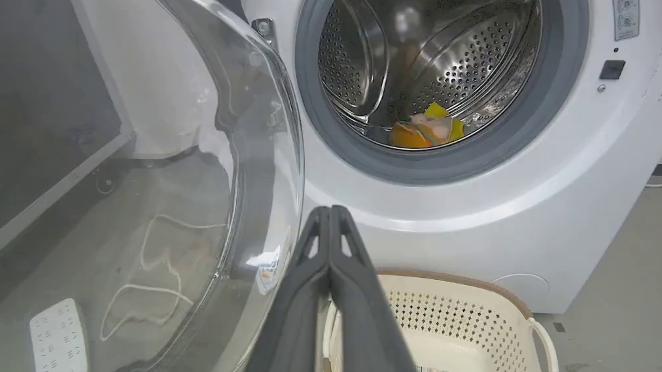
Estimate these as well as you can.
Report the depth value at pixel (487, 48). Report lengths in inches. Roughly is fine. about 26 in
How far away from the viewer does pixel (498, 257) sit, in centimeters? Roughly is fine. about 53 cm
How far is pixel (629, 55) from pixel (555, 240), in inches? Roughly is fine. about 11 in
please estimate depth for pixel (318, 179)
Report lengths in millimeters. about 505 mm
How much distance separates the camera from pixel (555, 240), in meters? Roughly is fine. about 0.49 m
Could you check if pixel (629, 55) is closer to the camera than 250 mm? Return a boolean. false
